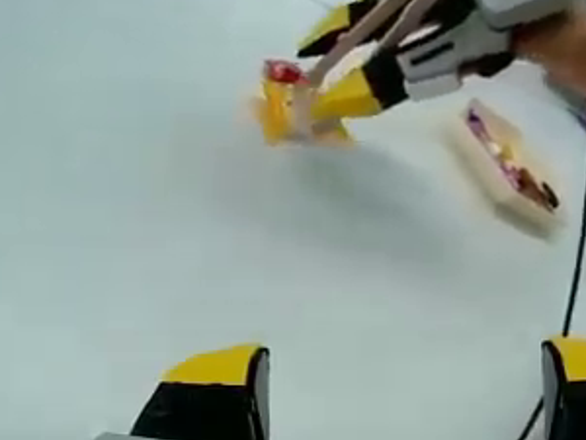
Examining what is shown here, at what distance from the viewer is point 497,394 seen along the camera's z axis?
244mm

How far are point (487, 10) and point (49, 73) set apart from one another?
266 millimetres

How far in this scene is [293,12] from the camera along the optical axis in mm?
459

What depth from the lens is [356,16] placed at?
256 millimetres

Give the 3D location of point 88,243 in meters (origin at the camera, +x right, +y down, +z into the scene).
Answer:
(-0.099, 0.015, 0.183)

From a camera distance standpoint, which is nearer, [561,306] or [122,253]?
[122,253]

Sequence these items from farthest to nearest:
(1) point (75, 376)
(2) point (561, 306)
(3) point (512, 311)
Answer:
1. (2) point (561, 306)
2. (3) point (512, 311)
3. (1) point (75, 376)

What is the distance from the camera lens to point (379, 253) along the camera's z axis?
11.09 inches

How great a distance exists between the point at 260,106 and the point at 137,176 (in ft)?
0.43

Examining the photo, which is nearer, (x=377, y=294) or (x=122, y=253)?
(x=122, y=253)

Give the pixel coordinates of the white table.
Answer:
(18, 163)

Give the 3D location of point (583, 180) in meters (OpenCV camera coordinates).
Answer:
(0.608, -0.066, 0.719)

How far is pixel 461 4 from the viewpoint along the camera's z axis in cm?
21.1

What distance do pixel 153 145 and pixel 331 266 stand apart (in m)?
0.13

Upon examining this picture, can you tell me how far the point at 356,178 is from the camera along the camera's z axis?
321 millimetres

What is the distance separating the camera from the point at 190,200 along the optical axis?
0.753 ft

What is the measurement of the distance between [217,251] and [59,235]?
0.278ft

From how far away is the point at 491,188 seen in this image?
0.41 meters

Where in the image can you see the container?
(510, 163)
